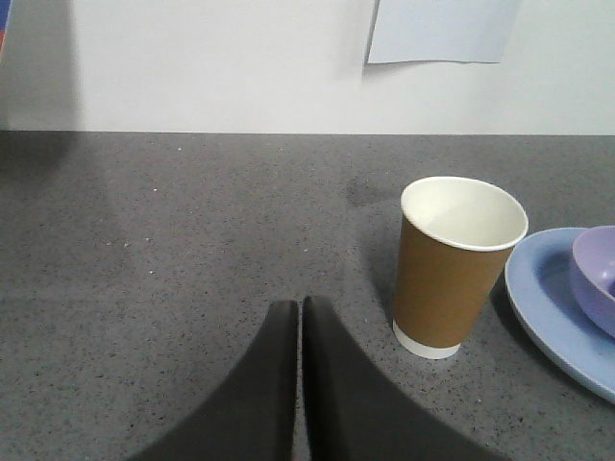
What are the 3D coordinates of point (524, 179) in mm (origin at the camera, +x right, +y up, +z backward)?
(304, 41, -635)

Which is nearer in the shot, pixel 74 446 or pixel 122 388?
pixel 74 446

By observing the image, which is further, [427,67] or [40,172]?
[427,67]

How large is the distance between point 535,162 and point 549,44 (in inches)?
6.58

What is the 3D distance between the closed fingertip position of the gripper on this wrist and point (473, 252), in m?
0.22

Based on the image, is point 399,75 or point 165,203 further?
point 399,75

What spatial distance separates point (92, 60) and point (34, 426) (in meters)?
0.47

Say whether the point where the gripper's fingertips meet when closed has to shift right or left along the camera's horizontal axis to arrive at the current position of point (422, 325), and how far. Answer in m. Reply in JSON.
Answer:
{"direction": "right", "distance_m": 0.098}

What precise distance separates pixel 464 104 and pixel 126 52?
0.48 m

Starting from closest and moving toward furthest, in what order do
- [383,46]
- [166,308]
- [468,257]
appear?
[468,257] < [166,308] < [383,46]

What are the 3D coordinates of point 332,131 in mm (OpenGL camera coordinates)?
(55, 120, -718)

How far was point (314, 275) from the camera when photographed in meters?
0.46

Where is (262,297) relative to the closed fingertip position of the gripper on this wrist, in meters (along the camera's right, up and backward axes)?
(-0.030, -0.050, -0.312)

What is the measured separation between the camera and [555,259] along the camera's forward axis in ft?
1.56

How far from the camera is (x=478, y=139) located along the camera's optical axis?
729mm

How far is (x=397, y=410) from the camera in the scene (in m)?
0.07

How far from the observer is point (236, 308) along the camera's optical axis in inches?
16.53

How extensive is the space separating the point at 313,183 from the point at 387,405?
0.53 m

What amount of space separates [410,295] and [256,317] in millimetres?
135

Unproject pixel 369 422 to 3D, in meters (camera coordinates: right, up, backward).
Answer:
(0.010, -0.030, -0.067)

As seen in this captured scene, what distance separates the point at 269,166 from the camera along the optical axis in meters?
0.63

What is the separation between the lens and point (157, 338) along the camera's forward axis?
1.279 ft

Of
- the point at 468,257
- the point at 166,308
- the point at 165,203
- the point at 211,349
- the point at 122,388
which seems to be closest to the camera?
the point at 468,257

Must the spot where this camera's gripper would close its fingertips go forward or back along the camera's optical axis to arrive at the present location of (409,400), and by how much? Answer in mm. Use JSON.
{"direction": "back", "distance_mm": 48}

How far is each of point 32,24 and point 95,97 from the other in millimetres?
112

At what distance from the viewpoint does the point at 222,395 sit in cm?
7.6

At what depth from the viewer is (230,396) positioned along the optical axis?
0.07 meters
